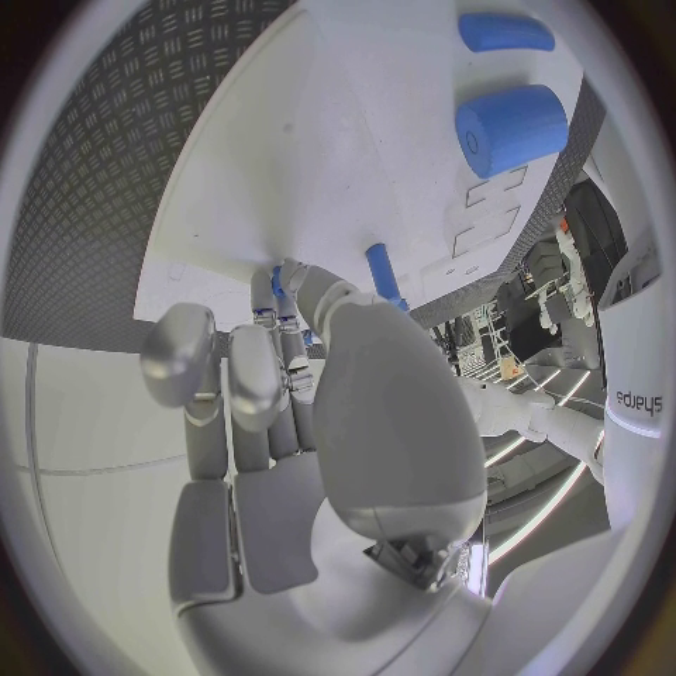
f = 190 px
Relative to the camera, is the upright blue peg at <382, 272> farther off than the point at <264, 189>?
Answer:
Yep
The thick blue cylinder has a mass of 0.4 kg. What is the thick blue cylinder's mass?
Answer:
0.4 kg
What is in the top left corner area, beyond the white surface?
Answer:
It is a dark sheet with a raised tread pattern.
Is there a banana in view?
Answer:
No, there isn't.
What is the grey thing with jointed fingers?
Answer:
A robot hand
